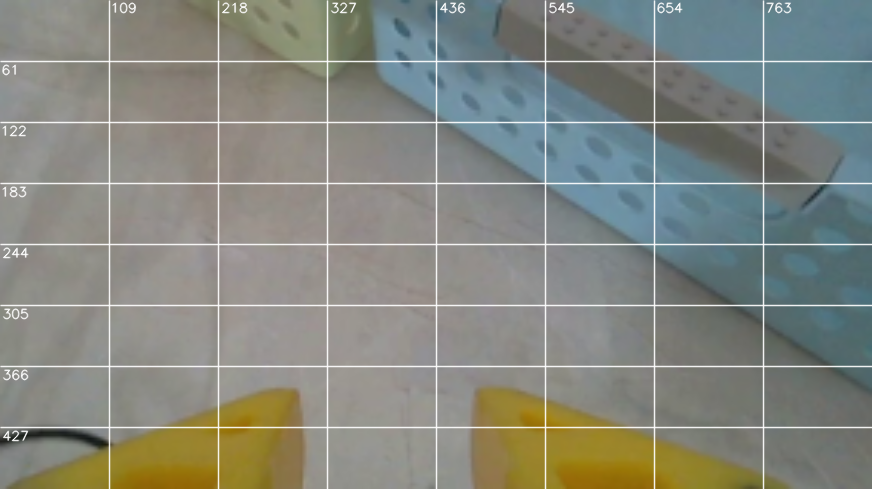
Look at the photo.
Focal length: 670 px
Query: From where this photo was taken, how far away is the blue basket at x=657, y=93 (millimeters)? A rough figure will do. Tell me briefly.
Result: 145 mm.
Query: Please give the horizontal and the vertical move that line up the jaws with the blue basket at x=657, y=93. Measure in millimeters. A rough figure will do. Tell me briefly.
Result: Slide 59 mm to the right and 24 mm up.
